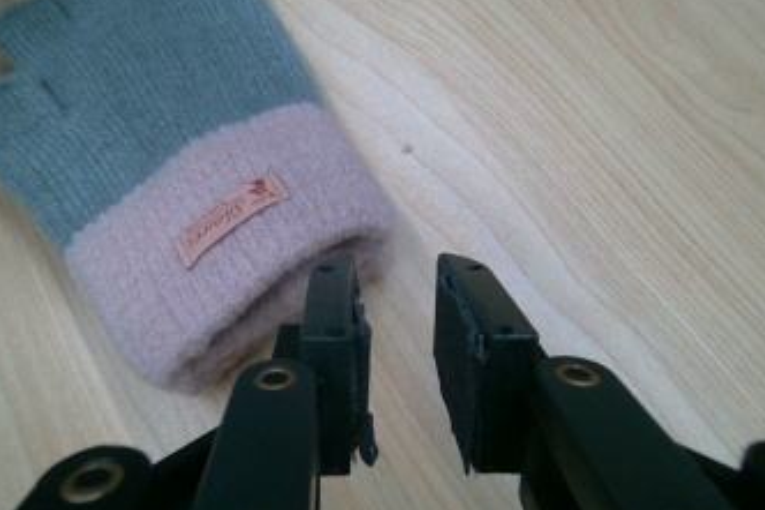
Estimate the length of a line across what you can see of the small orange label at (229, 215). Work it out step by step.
Physical size ≈ 3.1 cm
Endpoints: (179, 253), (279, 180)
Size in pixels = sqrt((279 - 179)^2 + (253 - 180)^2) = 124 px
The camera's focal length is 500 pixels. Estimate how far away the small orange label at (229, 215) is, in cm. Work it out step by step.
Distance from the camera = focal length * physical size / size in pixels = 500 * 3.1 / 124 = 12.5 cm
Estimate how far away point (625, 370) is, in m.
0.157
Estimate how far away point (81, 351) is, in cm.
15.4
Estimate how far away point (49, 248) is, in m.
0.164
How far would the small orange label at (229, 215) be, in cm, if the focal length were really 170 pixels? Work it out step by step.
Distance from the camera = focal length * physical size / size in pixels = 170 * 3.1 / 124 = 4.2 cm
